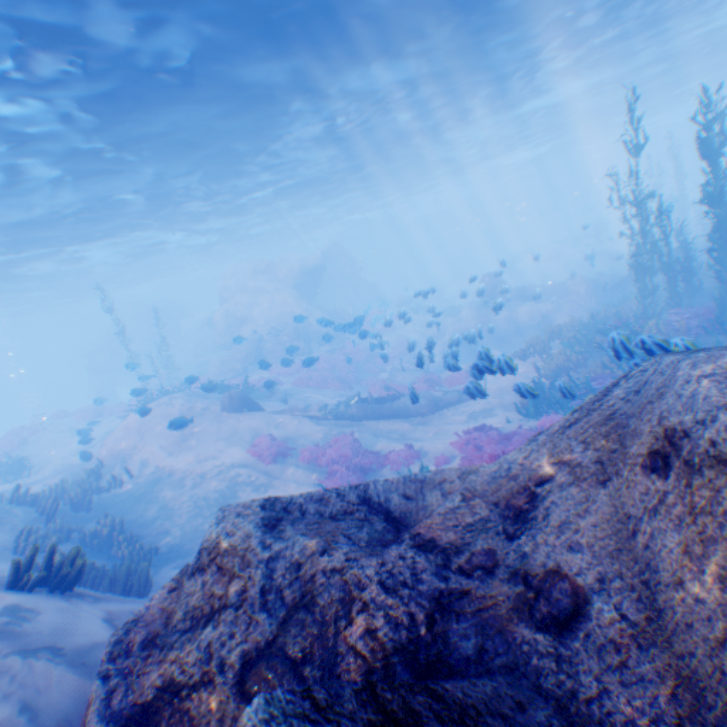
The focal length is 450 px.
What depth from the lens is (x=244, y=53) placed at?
13.4m

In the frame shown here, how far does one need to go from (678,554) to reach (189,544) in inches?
464

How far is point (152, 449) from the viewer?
1718 centimetres

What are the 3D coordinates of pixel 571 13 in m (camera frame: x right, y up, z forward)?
(7.86, 13.22, 17.62)

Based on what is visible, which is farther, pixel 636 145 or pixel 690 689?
pixel 636 145

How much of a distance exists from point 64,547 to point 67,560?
606cm

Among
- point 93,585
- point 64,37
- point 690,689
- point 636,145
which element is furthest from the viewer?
point 636,145

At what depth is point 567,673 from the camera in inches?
103

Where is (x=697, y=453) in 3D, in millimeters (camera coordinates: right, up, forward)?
(2112, -575, 2888)

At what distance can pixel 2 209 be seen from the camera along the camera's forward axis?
63.5ft

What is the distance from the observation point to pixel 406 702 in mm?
2070

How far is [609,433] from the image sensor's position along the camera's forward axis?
372 cm

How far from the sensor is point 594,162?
260ft

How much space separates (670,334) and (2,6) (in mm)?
18693

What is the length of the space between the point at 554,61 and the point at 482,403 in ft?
57.9

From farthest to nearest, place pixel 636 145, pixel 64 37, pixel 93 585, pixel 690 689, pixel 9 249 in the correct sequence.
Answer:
1. pixel 9 249
2. pixel 636 145
3. pixel 64 37
4. pixel 93 585
5. pixel 690 689

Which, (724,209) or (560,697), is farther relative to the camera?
(724,209)

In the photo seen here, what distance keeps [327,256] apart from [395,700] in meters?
43.7

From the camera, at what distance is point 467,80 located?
837 inches

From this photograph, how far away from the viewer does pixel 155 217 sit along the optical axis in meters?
28.2

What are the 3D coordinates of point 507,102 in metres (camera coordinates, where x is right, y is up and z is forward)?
(8.38, 15.13, 26.94)

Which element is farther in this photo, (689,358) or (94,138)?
(94,138)

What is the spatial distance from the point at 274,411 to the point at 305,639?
15907 millimetres
